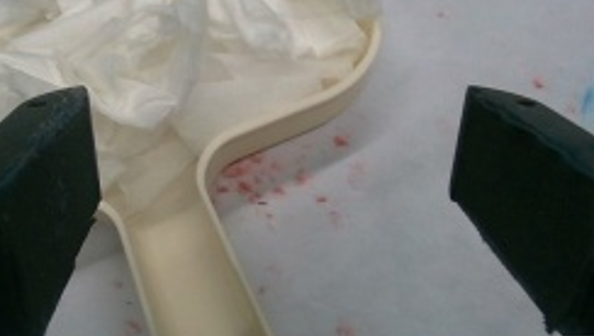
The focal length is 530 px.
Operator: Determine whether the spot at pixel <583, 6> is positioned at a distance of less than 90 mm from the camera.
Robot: Nope
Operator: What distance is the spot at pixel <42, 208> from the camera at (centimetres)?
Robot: 8.0 cm
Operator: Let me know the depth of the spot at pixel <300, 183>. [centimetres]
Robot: 16.3 cm
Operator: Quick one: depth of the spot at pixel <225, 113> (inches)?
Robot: 6.3 in
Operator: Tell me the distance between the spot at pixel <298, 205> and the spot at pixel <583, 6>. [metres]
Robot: 0.129 m
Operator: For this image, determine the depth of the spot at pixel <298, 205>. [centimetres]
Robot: 16.0 cm
